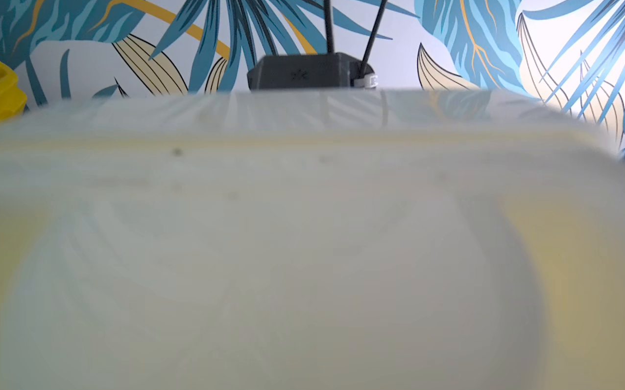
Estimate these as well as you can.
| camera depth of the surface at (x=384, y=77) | 562 millimetres. |
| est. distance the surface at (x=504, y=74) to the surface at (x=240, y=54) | 435 millimetres. |
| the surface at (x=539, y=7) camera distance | 565 millimetres. |
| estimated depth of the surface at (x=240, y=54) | 514 millimetres. |
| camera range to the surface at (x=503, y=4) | 553 millimetres. |
